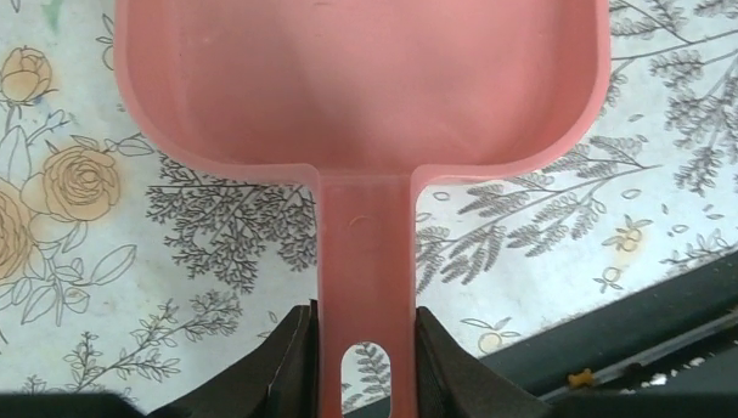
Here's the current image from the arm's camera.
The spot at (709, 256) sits 19.4 centimetres from the camera.
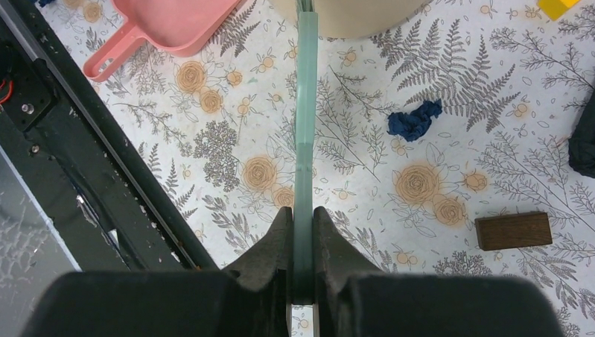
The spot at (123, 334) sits 3.1 centimetres from the camera.
